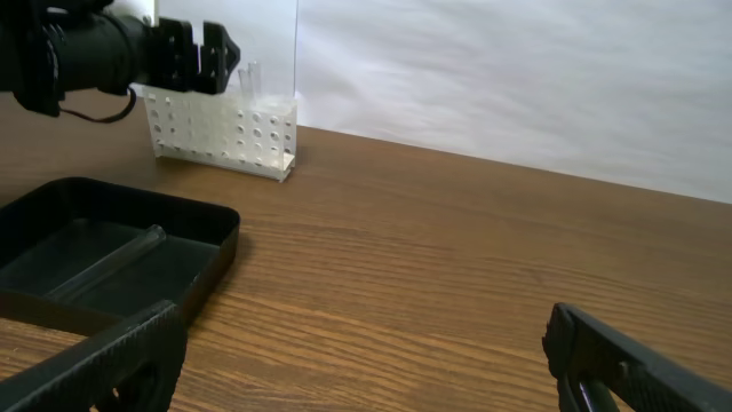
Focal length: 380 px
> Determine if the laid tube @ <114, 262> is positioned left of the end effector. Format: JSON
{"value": true}
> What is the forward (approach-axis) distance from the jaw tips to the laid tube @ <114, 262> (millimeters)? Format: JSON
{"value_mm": 191}
